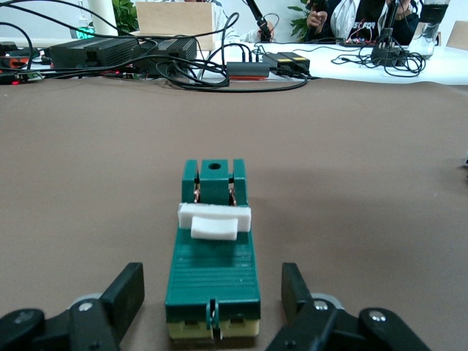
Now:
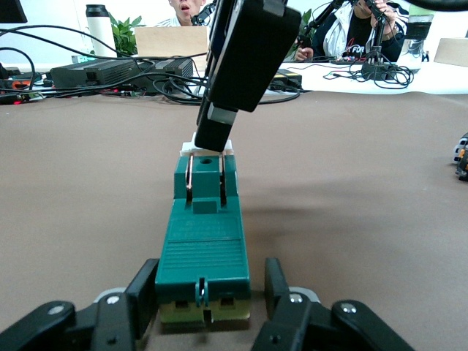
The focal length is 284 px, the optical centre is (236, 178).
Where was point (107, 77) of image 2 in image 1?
[108, 57]
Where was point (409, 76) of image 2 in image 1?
[420, 63]
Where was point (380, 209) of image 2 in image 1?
[390, 216]
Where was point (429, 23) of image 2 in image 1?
[446, 5]
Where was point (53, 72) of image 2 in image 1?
[52, 50]
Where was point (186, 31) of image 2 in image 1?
[189, 7]
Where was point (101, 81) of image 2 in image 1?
[102, 61]
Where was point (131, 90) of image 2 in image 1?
[133, 72]
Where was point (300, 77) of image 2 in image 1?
[307, 61]
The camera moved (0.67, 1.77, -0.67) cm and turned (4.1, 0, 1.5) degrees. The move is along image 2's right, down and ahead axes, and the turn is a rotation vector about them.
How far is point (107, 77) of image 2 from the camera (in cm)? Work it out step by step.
Match in image 1: (108, 57)
Lens distortion: small
With the camera's turn undone = (108, 57) rotated by (-4.1, 0, -1.5) degrees = (109, 84)
Disparity in y = 84 - 77 = 7 px, too small to triangulate
Estimated depth ≈ 64.6 cm
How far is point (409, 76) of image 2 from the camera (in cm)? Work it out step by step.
Match in image 1: (420, 63)
Lens distortion: small
With the camera's turn undone = (420, 63) rotated by (-4.1, 0, -1.5) degrees = (412, 81)
Disparity in y = 81 - 76 = 5 px, too small to triangulate
Estimated depth ≈ 78.0 cm
